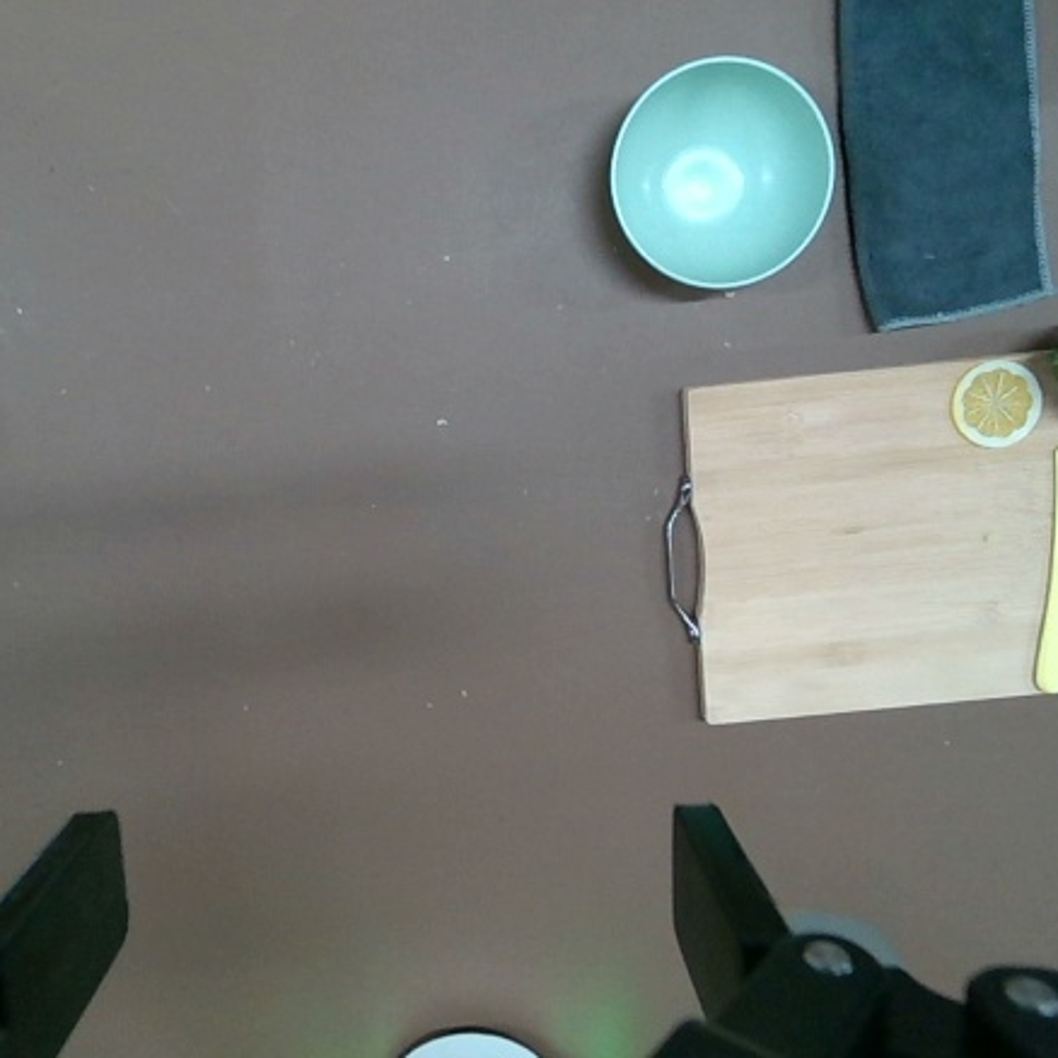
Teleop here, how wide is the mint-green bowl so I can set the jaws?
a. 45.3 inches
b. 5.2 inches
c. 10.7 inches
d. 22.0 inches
b.
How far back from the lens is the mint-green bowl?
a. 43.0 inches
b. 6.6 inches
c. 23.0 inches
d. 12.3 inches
c.
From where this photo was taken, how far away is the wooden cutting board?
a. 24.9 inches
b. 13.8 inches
a.
